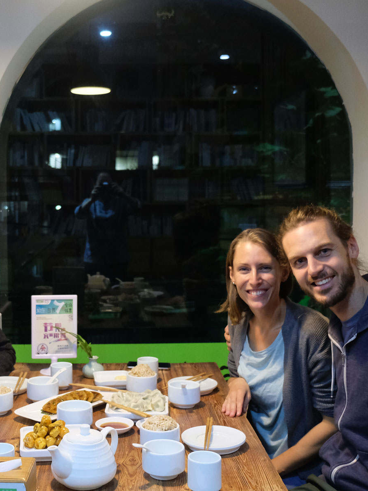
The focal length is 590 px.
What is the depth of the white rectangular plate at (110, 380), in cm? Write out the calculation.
Edges: (93, 376), (126, 379)
Actual span: about 13.8 cm
Span in the image = sqrt((126 - 93)^2 + (379 - 376)^2) = 33 px
Distance = focal length * actual span / span in the image = 590 * 13.8 / 33 = 246.7 cm
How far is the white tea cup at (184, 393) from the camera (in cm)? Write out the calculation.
Edges: (167, 393), (200, 393)
Actual span: about 11.6 cm
Span in the image = 200 - 167 = 33 px
Distance = focal length * actual span / span in the image = 590 * 11.6 / 33 = 207.4 cm
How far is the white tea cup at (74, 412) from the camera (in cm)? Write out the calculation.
Edges: (56, 412), (92, 412)
Actual span: about 11.3 cm
Span in the image = 92 - 56 = 36 px
Distance = focal length * actual span / span in the image = 590 * 11.3 / 36 = 185.2 cm
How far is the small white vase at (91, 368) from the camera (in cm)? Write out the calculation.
Edges: (84, 376), (100, 363)
Actual span: about 9.0 cm
Span in the image = sqrt((100 - 84)^2 + (376 - 363)^2) = 21 px
Distance = focal length * actual span / span in the image = 590 * 9.0 / 21 = 252.9 cm
